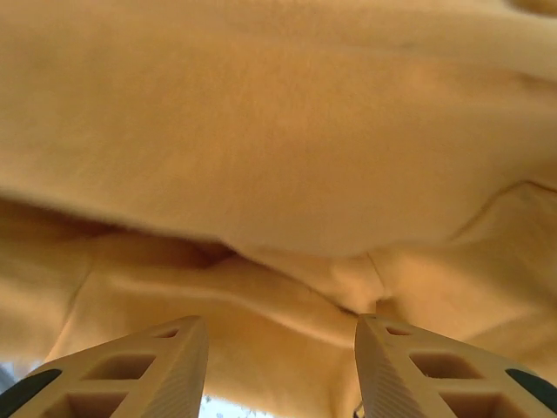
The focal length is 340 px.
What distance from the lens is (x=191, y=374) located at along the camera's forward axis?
0.262 feet

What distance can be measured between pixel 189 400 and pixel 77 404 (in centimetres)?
2.6

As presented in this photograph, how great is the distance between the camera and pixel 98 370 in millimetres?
68

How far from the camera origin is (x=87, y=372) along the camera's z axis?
0.065m

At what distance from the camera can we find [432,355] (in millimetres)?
72

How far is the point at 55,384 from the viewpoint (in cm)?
6.1

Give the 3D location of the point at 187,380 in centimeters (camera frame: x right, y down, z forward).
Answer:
(-2.1, 3.9, 7.8)

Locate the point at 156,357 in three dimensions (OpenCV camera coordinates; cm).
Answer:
(-2.5, 3.1, 7.0)

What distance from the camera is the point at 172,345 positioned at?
2.93 inches

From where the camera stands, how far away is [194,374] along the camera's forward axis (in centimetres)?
8.3

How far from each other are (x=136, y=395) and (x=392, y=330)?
57 mm

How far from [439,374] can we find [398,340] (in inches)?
0.43

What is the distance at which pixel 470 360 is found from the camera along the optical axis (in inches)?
2.65

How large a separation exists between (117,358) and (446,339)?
0.071 m

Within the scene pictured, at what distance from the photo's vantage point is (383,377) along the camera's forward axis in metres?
0.072

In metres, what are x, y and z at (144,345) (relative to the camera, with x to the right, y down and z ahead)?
(-0.029, 0.030, 0.074)
